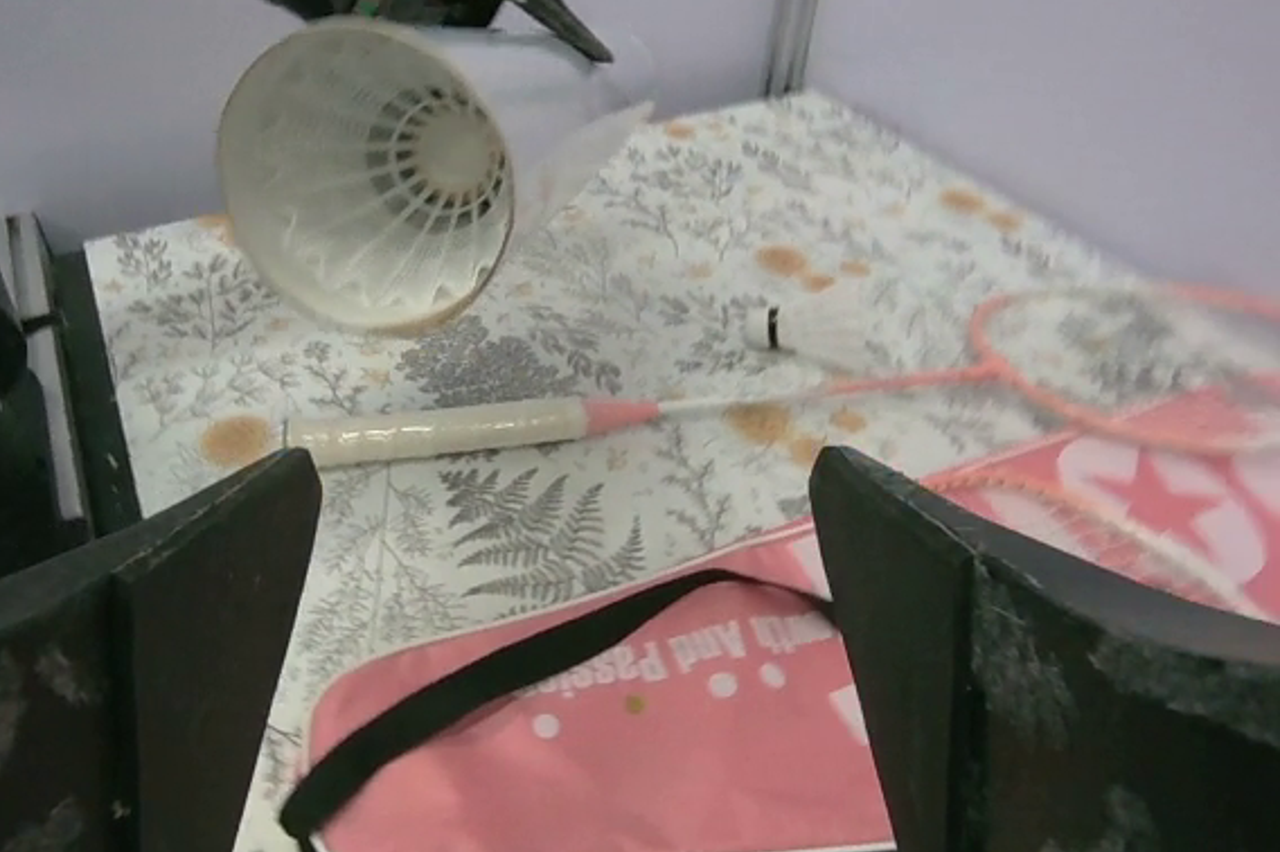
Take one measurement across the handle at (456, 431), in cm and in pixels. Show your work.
True size ≈ 16.1 cm
Edges: (287, 446), (586, 420)
Size in the image = √((586 − 287)² + (446 − 420)²) = 300 px
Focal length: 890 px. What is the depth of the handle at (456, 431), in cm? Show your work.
Distance from the camera = focal length × true size ÷ size in the image = 890 × 16.1 ÷ 300 = 47.8 cm
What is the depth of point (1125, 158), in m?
0.663
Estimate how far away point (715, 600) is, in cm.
40.6
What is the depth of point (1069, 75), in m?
0.681
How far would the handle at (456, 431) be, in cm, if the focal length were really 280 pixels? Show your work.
Distance from the camera = focal length × true size ÷ size in the image = 280 × 16.1 ÷ 300 = 15.0 cm
